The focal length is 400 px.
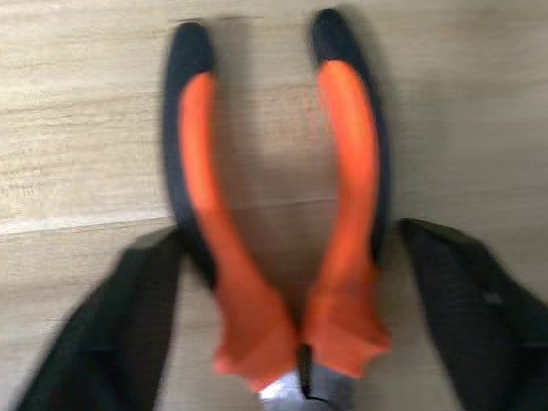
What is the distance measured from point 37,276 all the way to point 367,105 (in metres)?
0.104

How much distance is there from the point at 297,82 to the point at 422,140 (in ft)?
0.132

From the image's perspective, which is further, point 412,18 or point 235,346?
point 412,18

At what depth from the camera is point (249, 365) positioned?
0.090m

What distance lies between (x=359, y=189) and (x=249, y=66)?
4.9cm

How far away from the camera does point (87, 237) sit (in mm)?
111

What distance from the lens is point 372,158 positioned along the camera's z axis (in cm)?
10.3

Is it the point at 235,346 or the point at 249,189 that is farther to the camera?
the point at 249,189

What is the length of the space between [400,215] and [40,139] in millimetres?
107

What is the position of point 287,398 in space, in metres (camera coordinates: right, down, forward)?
(0.003, 0.044, 0.089)

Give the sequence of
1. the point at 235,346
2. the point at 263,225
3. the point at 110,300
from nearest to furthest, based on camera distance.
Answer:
the point at 110,300
the point at 235,346
the point at 263,225

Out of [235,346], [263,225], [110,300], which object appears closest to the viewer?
[110,300]

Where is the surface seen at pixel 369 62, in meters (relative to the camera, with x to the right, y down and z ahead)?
(0.028, -0.043, 0.118)

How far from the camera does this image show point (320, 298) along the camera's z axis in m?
0.097

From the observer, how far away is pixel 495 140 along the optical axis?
0.389 ft

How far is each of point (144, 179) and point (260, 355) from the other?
59 millimetres

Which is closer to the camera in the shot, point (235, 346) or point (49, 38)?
point (235, 346)

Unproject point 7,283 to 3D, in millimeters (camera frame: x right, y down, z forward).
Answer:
(-76, 22, 108)

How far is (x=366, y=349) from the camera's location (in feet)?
0.302

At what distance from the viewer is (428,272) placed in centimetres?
9.3

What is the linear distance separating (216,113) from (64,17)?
5.6 centimetres

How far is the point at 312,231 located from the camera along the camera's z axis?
0.112 meters

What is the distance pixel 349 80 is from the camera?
0.348 ft
